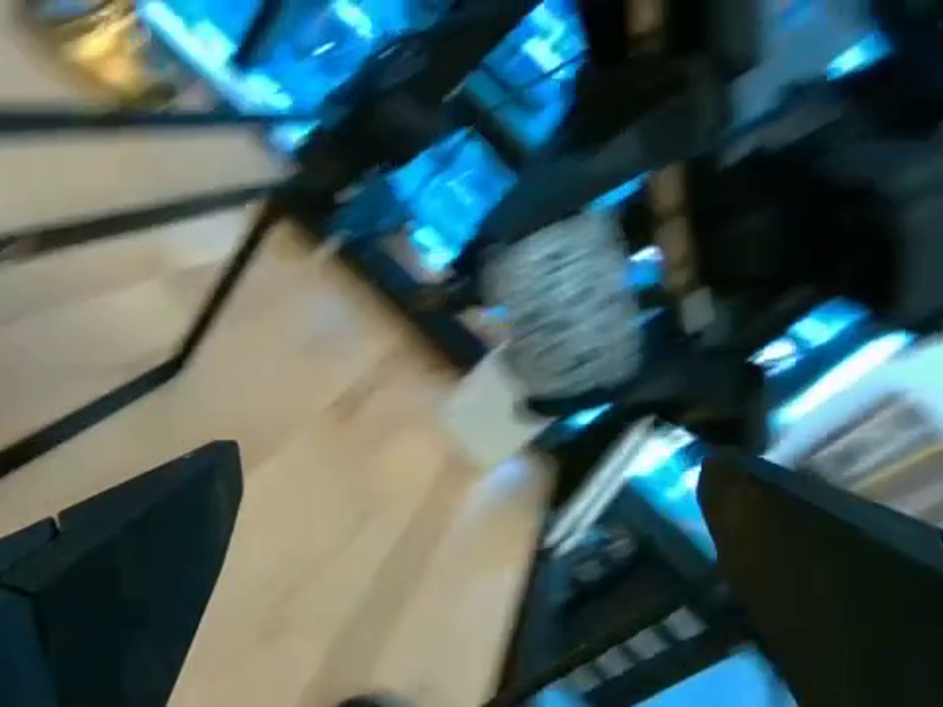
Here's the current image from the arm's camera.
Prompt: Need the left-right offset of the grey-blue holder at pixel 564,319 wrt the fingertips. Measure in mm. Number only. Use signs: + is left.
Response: -38

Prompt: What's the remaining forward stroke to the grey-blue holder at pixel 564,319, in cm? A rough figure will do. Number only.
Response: 9

